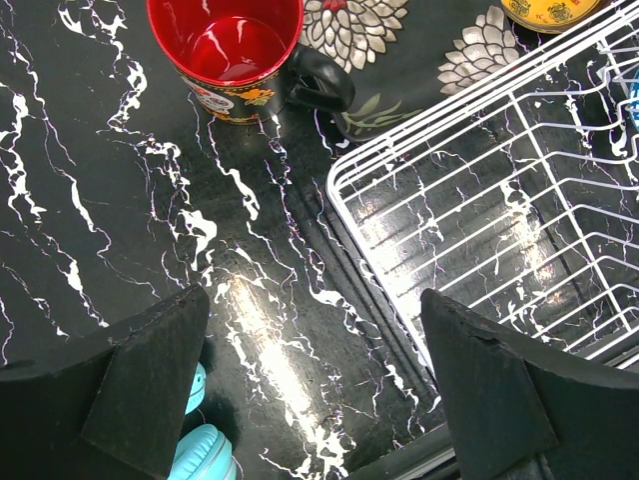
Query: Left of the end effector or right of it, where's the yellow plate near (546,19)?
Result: For the yellow plate, it's right.
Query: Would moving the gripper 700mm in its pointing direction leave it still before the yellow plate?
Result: No
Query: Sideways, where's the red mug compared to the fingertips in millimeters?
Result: About 79mm left, I think.
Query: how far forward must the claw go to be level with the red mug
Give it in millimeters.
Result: Roughly 286mm ahead of the tips.
